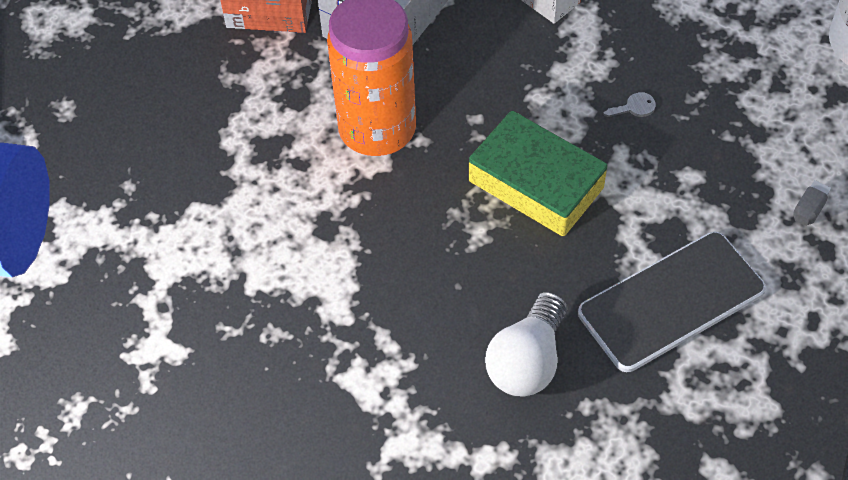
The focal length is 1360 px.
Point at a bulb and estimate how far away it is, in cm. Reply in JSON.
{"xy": [527, 349], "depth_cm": 102.7}
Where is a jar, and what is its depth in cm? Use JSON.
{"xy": [372, 75], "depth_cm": 109.5}
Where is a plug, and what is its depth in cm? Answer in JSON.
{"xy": [811, 203], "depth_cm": 113.7}
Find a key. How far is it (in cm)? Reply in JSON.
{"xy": [635, 106], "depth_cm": 121.4}
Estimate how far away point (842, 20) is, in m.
1.216
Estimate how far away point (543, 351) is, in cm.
103.1
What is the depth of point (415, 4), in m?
1.224
